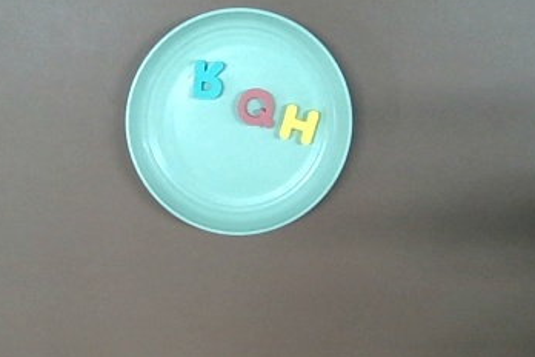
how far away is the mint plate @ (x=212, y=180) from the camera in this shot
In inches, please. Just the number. 22.1
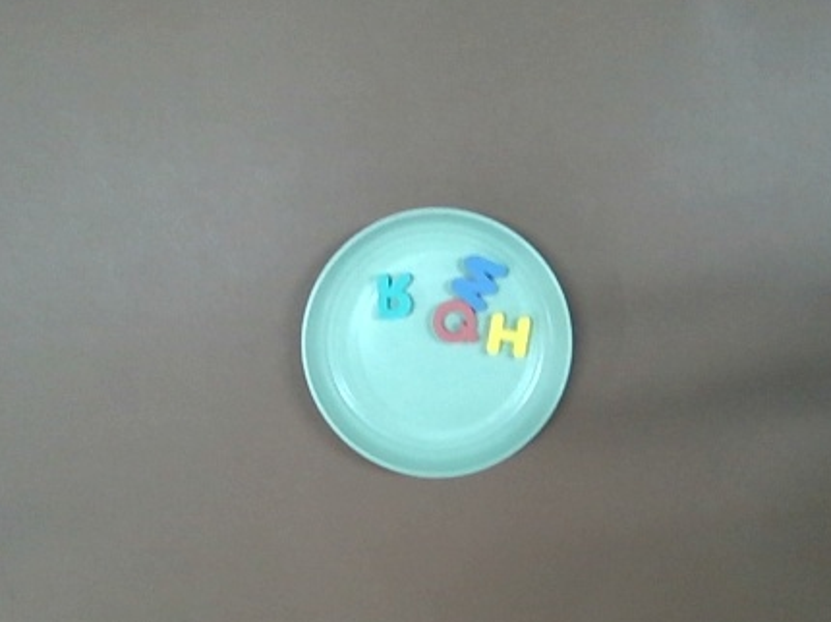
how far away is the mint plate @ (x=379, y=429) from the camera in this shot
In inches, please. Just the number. 22.9
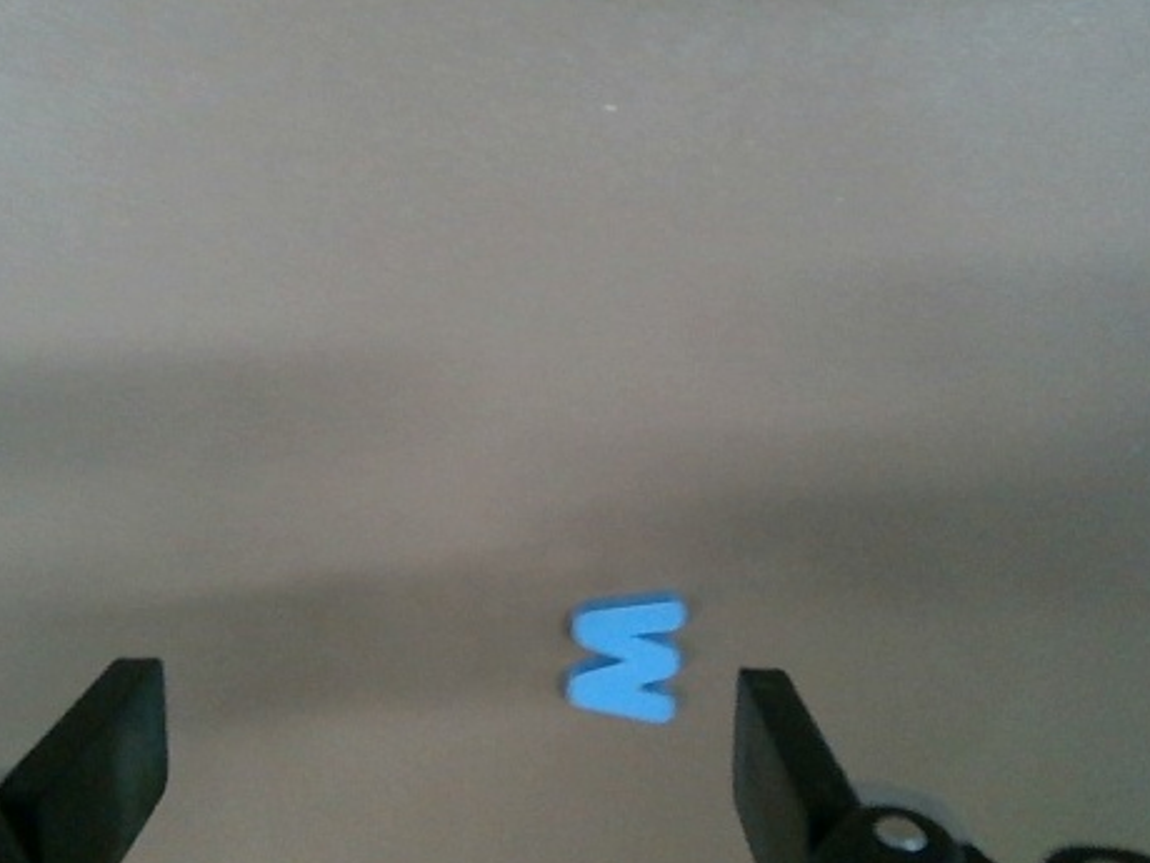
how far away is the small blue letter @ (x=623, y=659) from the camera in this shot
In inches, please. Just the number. 11.0
